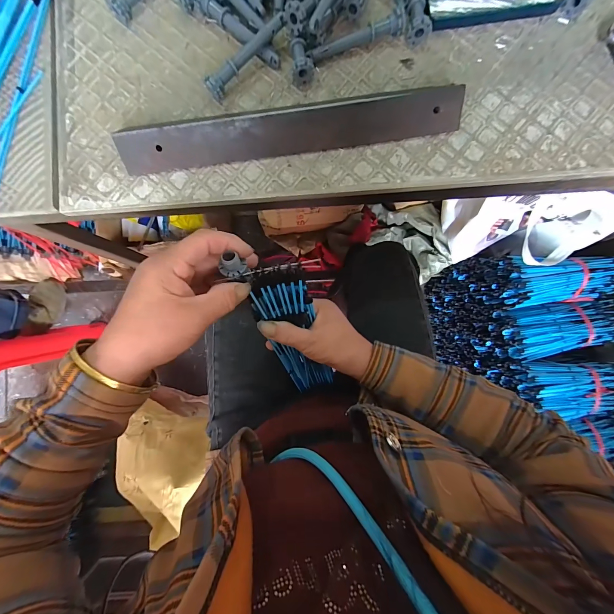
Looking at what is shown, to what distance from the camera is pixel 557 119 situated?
0.285 m

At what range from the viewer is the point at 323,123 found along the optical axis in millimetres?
269

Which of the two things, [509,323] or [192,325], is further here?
[509,323]

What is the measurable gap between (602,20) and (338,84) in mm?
261

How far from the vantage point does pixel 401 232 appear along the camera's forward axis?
2.995ft

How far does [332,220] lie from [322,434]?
30.23 inches

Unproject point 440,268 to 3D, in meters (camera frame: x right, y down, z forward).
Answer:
(0.390, -0.111, 0.855)

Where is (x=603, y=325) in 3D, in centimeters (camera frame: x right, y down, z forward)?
(65.7, 4.2, 65.1)

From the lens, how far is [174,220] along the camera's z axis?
85.1 centimetres

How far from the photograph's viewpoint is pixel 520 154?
0.283 meters

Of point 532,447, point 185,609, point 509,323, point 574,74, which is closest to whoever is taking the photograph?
point 185,609

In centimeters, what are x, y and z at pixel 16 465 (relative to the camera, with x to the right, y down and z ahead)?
(-19.3, 10.6, 19.1)

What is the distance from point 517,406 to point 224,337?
0.371 metres

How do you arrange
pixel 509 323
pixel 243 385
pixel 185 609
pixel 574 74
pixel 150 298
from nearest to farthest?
1. pixel 185 609
2. pixel 150 298
3. pixel 574 74
4. pixel 243 385
5. pixel 509 323

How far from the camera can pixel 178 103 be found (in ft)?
0.957

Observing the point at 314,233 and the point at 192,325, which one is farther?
the point at 314,233

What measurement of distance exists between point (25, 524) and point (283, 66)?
17.07 inches

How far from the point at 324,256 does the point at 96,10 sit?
2.558 ft

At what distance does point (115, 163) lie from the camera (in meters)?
0.288

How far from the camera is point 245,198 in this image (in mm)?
285

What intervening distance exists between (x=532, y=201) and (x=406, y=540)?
0.690 m

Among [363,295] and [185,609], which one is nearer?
[185,609]

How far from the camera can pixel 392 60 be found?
0.954ft
